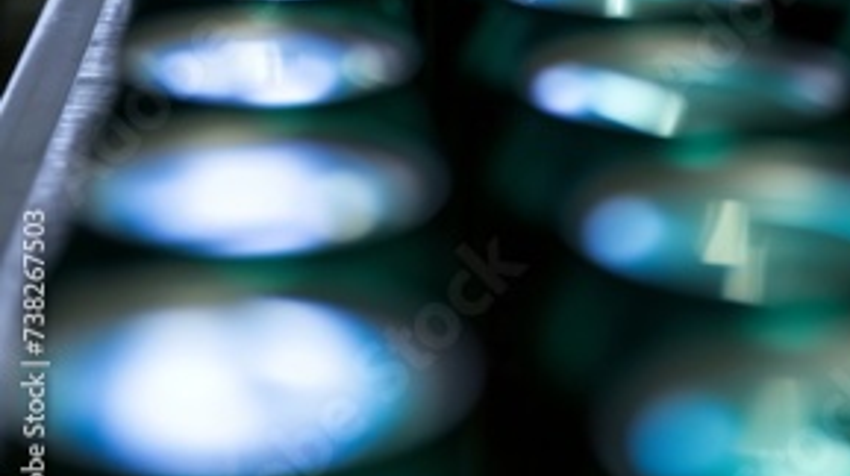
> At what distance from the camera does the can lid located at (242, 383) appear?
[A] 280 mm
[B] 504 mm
B
